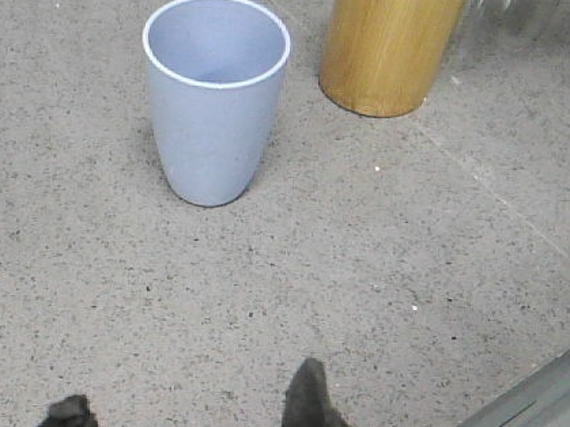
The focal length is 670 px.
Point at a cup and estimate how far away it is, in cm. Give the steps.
Position in the image: (218, 50)
Edge pixels: (150, 101), (276, 101)
Size in the image = 276 − 150 = 126 px
Actual size ≈ 6.9 cm
Distance from the camera = focal length × actual size / size in the image = 670 × 6.9 / 126 = 36.7 cm
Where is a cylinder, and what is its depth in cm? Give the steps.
Position in the image: (387, 41)
Edge pixels: (323, 57), (440, 57)
Size in the image = 440 − 323 = 117 px
Actual size ≈ 7.9 cm
Distance from the camera = focal length × actual size / size in the image = 670 × 7.9 / 117 = 45.2 cm
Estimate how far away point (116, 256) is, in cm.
40.5
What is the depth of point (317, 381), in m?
0.115
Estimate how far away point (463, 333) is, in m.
0.382
